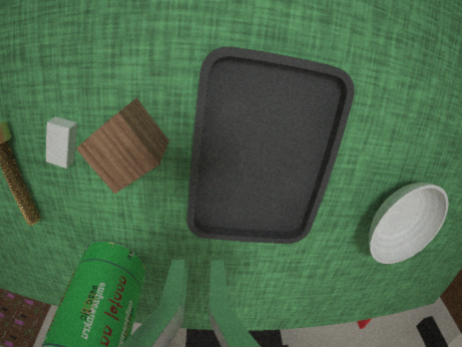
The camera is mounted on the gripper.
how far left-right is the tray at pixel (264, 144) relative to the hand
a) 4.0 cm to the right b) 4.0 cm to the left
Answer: a
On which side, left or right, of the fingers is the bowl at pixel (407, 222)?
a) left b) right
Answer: b
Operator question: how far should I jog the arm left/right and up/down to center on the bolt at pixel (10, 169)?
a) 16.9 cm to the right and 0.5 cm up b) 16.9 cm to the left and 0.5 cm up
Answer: b
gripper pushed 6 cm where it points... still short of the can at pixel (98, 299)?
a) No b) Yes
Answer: a
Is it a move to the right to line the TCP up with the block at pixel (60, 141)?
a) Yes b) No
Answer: b
